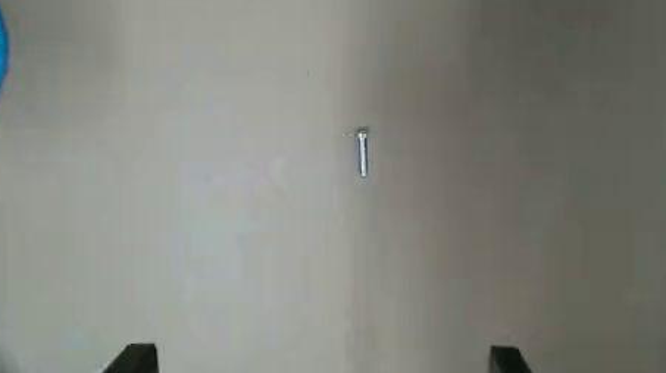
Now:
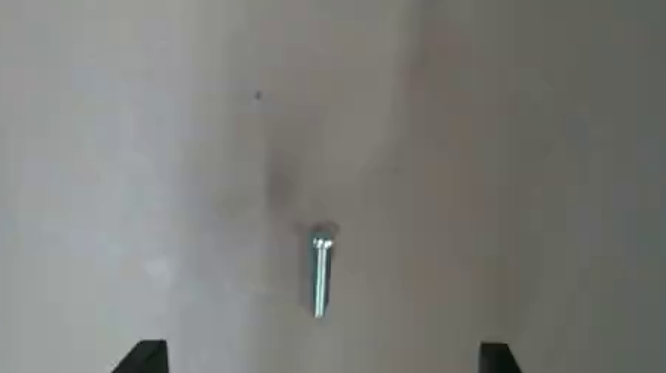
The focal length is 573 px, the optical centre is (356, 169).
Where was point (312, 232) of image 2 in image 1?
[355, 132]
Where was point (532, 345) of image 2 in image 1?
[477, 179]
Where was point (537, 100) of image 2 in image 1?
[459, 51]
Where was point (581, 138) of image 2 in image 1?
[484, 67]
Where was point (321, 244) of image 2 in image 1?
[361, 136]
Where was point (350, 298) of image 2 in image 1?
[379, 165]
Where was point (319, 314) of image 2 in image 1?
[364, 175]
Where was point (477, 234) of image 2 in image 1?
[439, 123]
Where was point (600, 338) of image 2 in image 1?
[512, 171]
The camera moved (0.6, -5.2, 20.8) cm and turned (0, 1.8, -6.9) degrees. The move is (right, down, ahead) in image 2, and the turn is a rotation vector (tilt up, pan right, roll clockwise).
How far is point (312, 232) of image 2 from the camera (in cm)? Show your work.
Match in image 1: (355, 132)
Lens distortion: small
Corrected for the turn = (355, 132) rotated by (0, -1.8, 6.9) degrees = (341, 131)
Parallax in y = 131 − 232 = -101 px
Pixels from centre = 131 − 169 = -38 px
Depth = (focal length × move down − pixels from centre × move ahead) ÷ parallax = (573 × (-5.2) − (-38) × 20.8) ÷ (-101) = (-2979.6 − (-790.4)) ÷ (-101) = -2189.2 ÷ (-101) = 21.7 cm
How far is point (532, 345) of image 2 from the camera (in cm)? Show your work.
Match in image 1: (477, 179)
Lens distortion: small
Corrected for the turn = (477, 179) rotated by (0, -1.8, 6.9) degrees = (456, 192)
Parallax in y = 192 − 345 = -153 px
Pixels from centre = 192 − 169 = 23 px
Depth = (focal length × move down − pixels from centre × move ahead) ÷ parallax = (573 × (-5.2) − 23 × 20.8) ÷ (-153) = (-2979.6 − 478.4) ÷ (-153) = -3458 ÷ (-153) = 22.6 cm
